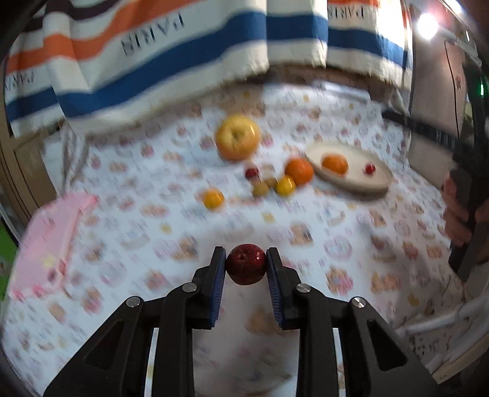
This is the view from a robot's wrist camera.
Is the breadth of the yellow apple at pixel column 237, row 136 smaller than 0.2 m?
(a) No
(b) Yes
b
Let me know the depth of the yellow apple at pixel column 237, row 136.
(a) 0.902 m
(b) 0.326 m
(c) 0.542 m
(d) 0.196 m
b
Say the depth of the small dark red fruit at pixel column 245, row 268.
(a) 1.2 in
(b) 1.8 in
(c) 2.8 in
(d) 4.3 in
d
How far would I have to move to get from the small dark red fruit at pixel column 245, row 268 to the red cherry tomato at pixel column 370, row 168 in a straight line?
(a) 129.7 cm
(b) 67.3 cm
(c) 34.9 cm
c
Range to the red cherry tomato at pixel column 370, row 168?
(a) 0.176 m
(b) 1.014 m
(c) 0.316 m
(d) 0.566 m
c
